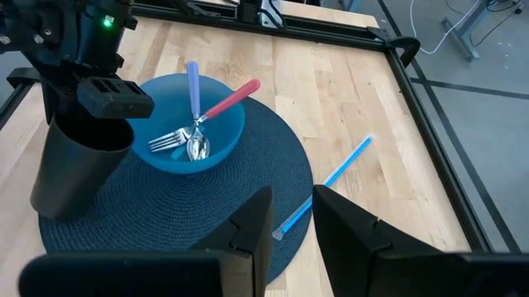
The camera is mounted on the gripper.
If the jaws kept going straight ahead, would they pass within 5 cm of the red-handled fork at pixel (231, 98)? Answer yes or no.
No
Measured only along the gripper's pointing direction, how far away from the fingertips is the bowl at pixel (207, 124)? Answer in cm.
33.2
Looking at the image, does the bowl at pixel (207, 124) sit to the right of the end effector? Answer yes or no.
No
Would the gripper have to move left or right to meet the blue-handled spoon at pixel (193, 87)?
left
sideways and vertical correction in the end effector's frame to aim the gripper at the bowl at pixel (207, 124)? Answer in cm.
left 10.7; down 5.9
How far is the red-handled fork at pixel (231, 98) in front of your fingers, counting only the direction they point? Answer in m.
0.311
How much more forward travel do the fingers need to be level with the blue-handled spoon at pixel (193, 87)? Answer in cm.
32.7
